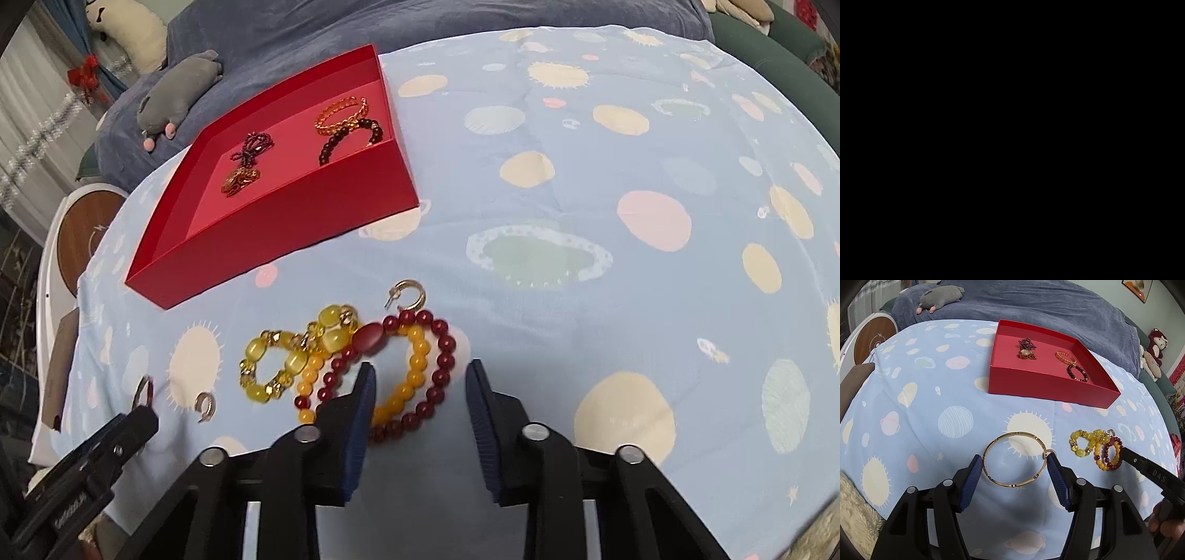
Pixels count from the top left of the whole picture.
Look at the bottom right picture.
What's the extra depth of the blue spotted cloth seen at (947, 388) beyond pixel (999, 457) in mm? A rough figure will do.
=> 40
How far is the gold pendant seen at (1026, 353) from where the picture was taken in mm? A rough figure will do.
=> 255
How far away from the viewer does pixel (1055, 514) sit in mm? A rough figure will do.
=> 117
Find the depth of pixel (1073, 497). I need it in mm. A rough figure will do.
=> 64
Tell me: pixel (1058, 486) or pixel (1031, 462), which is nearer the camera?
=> pixel (1058, 486)
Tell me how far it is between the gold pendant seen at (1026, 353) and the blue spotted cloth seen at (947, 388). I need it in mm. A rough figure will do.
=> 171
